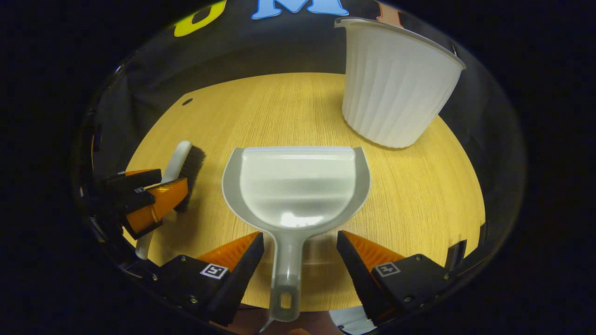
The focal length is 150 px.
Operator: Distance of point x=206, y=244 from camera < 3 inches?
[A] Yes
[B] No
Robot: B
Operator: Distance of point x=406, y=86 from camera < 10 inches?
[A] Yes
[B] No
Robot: A
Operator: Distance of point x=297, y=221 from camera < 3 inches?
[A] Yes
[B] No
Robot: B
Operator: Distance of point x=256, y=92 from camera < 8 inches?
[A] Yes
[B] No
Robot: B
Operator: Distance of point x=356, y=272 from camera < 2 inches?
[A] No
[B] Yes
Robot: A
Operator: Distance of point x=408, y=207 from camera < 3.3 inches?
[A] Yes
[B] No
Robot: B
